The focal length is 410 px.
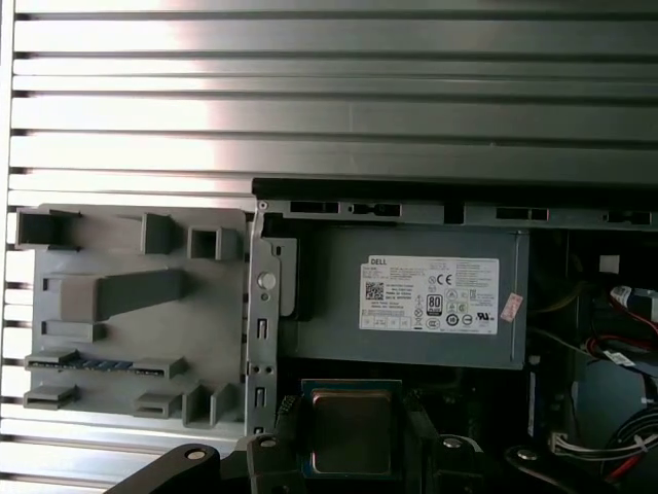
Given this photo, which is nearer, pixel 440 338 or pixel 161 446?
pixel 440 338

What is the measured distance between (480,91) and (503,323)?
0.25 meters

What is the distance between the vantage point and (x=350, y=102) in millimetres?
392

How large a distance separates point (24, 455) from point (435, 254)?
47.4cm

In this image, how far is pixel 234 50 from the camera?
0.40 metres

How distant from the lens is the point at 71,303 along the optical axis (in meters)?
0.26

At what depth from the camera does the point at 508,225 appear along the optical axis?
21.9 cm

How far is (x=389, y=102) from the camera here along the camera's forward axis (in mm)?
389

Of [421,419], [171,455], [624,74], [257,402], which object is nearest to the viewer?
[171,455]

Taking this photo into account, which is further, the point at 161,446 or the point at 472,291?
the point at 161,446

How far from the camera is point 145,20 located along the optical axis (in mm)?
410

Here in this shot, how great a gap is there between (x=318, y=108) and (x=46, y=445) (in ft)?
1.46

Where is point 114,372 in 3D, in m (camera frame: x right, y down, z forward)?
(-0.213, 0.119, 0.405)

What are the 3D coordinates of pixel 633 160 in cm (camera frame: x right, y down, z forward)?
(28.2, -8.5, 37.1)

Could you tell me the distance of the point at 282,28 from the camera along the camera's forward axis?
1.303 ft

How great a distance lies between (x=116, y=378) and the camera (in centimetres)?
40.5

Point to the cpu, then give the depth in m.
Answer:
[352,430], 0.152 m

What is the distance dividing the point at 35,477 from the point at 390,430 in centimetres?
45.7
